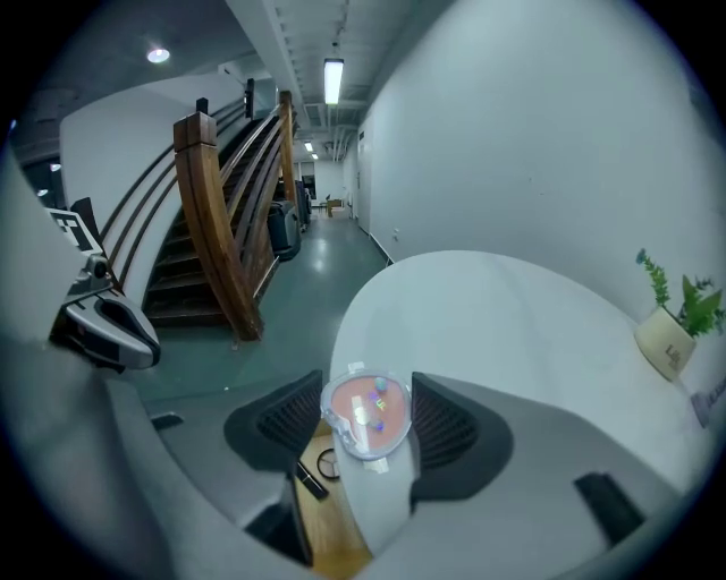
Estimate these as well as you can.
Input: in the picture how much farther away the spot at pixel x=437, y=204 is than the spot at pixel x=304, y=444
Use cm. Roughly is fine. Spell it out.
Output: Eighty-eight centimetres
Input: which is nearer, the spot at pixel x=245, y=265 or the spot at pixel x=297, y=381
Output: The spot at pixel x=297, y=381
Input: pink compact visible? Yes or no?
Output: Yes
